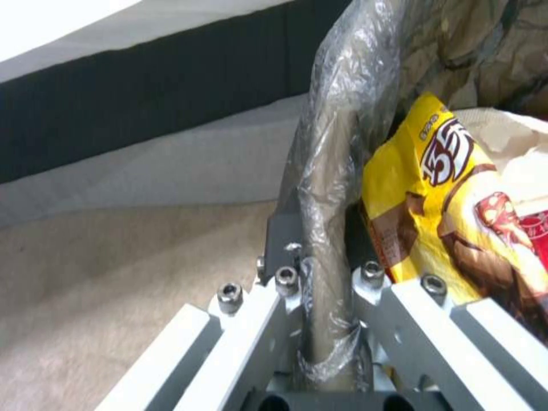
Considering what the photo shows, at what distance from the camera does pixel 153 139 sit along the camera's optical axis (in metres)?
0.45

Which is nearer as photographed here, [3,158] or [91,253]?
[3,158]

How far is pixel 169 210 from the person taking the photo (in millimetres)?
545

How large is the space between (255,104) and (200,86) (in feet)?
0.31

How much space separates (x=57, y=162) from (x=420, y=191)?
50.0cm

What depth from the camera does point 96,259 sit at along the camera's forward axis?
18.91 inches

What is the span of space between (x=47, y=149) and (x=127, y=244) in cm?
16.6

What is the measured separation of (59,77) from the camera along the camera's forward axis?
0.35 m

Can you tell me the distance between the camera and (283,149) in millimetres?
520

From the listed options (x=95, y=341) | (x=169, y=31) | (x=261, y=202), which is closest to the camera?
(x=169, y=31)

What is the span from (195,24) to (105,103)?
156 millimetres

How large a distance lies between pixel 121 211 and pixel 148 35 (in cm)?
27.7

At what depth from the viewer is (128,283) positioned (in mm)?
472

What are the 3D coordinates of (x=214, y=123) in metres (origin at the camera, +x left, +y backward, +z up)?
(0.100, -0.469, 0.105)

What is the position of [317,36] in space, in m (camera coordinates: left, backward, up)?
(-0.068, -0.435, 0.200)

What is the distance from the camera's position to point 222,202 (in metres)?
0.56

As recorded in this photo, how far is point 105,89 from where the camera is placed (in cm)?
37.9

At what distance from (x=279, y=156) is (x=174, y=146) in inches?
7.44

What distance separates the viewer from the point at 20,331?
0.45 meters

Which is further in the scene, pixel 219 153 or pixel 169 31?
pixel 219 153

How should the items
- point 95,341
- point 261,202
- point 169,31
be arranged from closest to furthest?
point 169,31
point 95,341
point 261,202

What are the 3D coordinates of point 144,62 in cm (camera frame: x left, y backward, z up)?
(17.7, -37.6, 14.7)

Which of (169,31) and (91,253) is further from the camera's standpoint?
(91,253)
